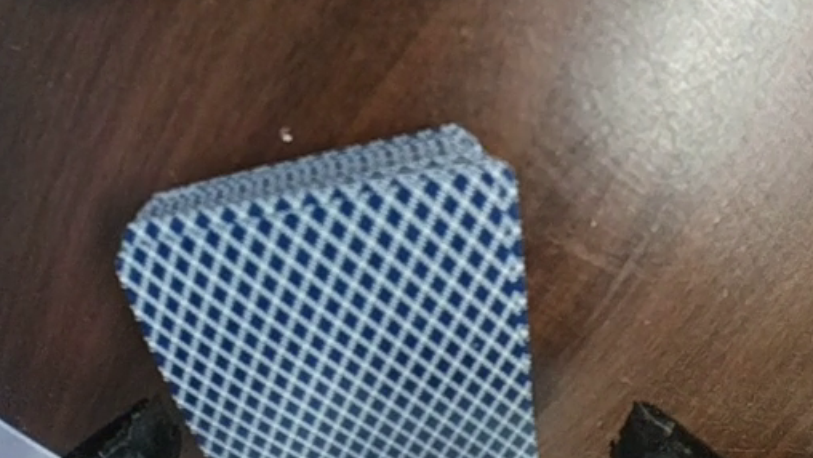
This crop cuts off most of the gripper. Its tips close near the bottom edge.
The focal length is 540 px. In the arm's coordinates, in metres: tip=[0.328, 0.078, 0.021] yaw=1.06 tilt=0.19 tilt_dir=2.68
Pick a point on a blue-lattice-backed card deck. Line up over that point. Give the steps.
Blue-lattice-backed card deck: pixel (344, 340)
Where the gripper would land: (394, 441)
Gap right in the picture ≈ -0.009 m
Gap up in the picture ≈ 0.026 m
Picture right, in the arm's axes = (cos(yaw), sin(yaw)) = (cos(1.06), sin(1.06)) = (0.489, 0.872)
Picture up, in the arm's axes = (-sin(yaw), cos(yaw)) = (-0.872, 0.489)
Move = gap right · picture right + gap up · picture up = -0.009 · (0.489, 0.872) + 0.026 · (-0.872, 0.489) = (-0.027, 0.005) m
Goal = tip + move = (0.328, 0.078) + (-0.027, 0.005) = (0.301, 0.083) m
Distance to move = √((-0.027)² + 0.005²) = 0.027 m
Lined up to begin with (within 0.02 m)? 0.027 ≥ 0.02, so no
